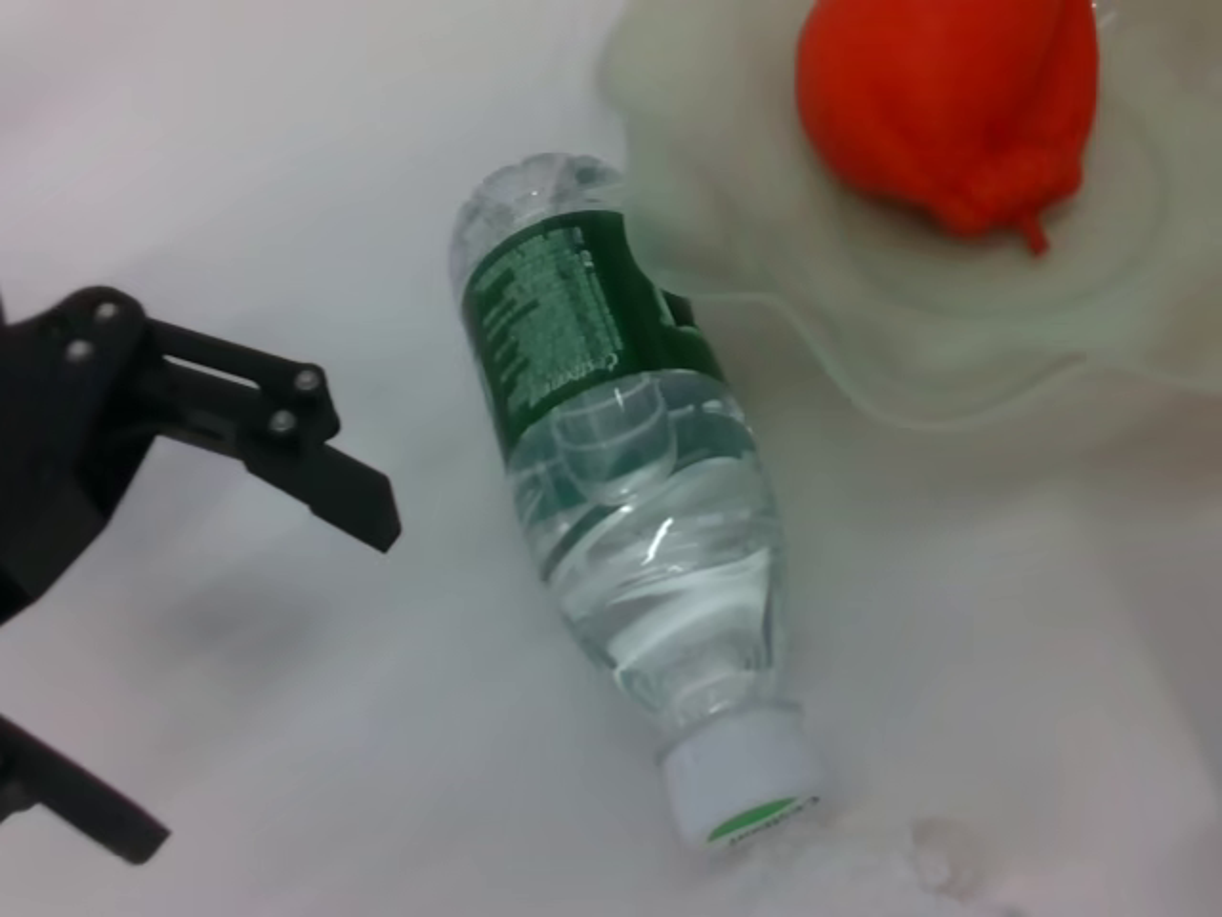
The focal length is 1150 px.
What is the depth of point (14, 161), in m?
0.430
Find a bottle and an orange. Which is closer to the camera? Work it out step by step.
Bottle: pixel (632, 516), depth ≈ 24.0 cm
Orange: pixel (946, 94), depth ≈ 29.0 cm
Comparison: 24.0 < 29.0
Closer: bottle
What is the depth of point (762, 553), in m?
0.248
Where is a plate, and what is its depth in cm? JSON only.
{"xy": [919, 346], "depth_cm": 30.6}
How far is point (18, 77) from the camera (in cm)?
45.6
